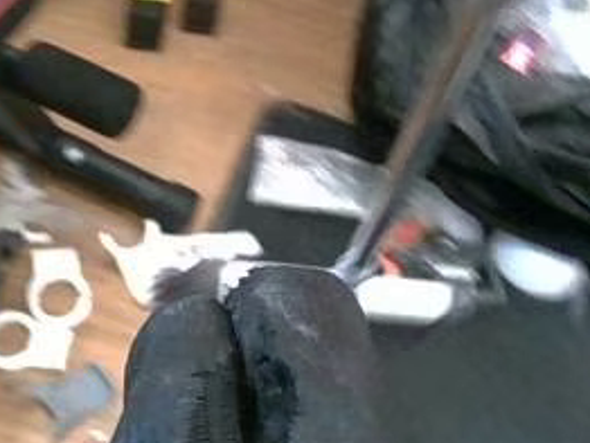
As far as I can tell, the surface at 190,437 is 7 cm from the camera.
Taking depth into account, the surface at 66,331 and the surface at 88,234 are 11 cm apart.
The range from the camera to the surface at 564,255 is 97 cm.
